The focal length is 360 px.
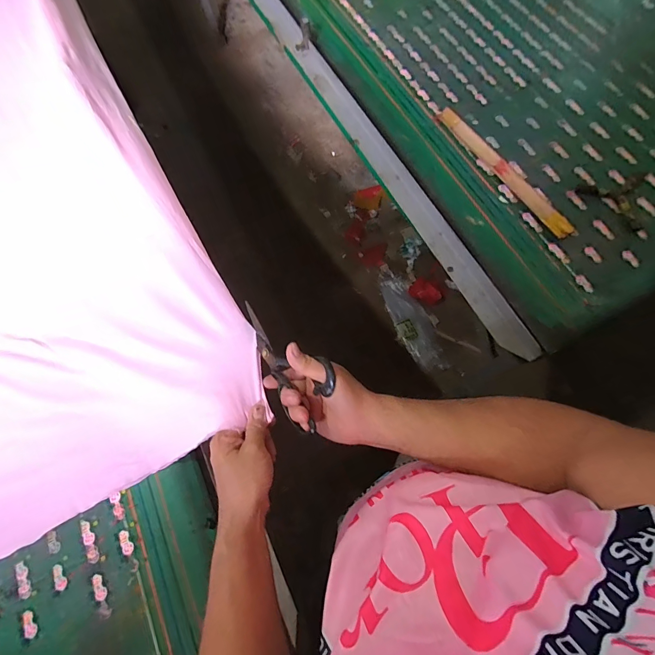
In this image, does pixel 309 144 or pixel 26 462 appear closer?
pixel 26 462

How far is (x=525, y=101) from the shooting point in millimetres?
786

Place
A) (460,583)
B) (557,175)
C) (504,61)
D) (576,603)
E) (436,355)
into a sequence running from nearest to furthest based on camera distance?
(576,603) < (460,583) < (557,175) < (504,61) < (436,355)

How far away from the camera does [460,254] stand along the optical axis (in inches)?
26.53

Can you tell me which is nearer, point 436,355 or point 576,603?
point 576,603

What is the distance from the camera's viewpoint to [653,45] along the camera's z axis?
0.815 m

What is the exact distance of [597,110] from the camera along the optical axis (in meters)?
0.743

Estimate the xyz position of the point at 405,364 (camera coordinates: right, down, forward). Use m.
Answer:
(0.285, 0.137, 1.338)

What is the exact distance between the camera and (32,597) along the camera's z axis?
1.721 feet

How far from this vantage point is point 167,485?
22.38 inches

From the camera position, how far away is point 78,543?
1.790ft

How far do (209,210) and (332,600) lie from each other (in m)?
1.742

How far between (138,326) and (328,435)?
1.191 feet

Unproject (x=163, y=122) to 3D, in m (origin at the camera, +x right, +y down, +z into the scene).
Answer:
(-0.821, -1.028, 1.821)

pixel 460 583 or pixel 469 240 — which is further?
pixel 469 240

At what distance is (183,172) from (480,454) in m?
1.893

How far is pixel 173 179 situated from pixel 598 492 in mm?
1987

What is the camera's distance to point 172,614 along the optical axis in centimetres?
51.0

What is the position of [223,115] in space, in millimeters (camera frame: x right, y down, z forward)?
(-534, -1085, 1860)

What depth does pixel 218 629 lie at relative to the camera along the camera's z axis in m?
0.358

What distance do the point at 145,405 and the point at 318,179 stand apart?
1.481 metres

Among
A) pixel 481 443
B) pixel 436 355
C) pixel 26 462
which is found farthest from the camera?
pixel 436 355

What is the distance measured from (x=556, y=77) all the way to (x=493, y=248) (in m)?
0.457
